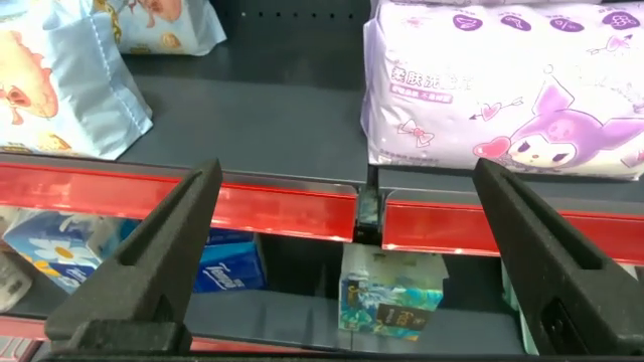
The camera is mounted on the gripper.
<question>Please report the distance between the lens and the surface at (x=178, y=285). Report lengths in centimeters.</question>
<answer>8.9 cm</answer>
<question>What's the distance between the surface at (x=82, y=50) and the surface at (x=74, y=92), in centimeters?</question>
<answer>2.9 cm</answer>
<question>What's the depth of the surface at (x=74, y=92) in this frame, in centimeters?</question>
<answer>22.7 cm</answer>
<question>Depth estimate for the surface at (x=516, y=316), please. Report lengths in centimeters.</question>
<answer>57.6 cm</answer>
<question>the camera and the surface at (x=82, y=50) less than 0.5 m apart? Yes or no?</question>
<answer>yes</answer>
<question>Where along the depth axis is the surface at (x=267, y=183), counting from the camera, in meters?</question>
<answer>0.254 m</answer>
